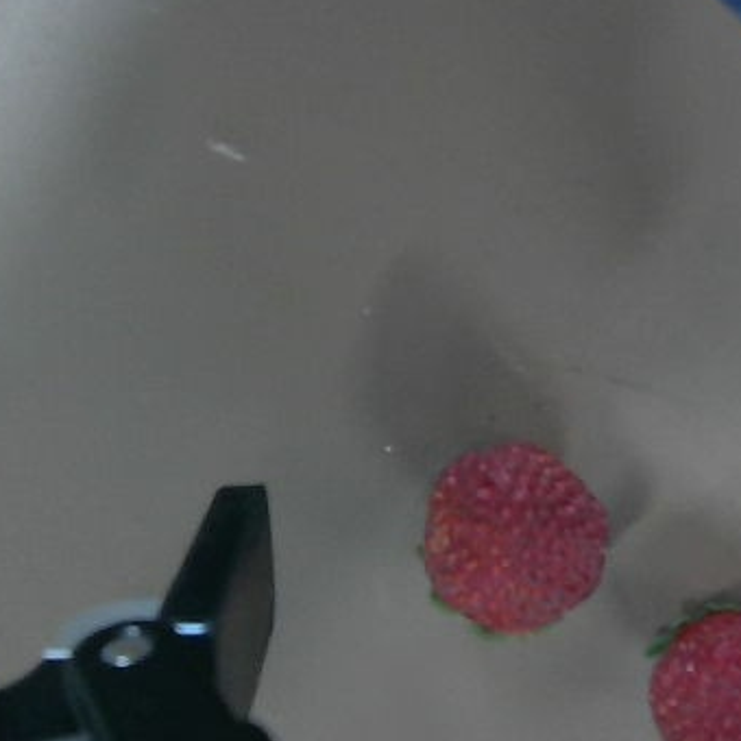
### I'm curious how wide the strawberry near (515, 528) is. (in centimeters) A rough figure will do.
3 centimeters

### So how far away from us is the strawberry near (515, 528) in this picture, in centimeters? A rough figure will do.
16 centimeters

